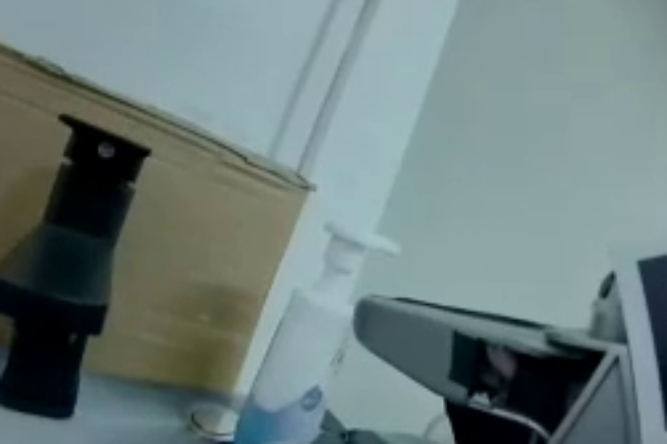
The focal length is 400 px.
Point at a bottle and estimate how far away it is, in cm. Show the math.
Position in the image: (290, 386)
Edges: (277, 327), (340, 355)
Size in pixels = √((340 - 277)² + (355 - 327)²) = 69 px
Actual size ≈ 4.3 cm
Distance from the camera = focal length · actual size / size in pixels = 400 · 4.3 / 69 = 24.9 cm
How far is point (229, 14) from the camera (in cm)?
31.8
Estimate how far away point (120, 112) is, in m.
0.26
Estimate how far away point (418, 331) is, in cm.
15.1
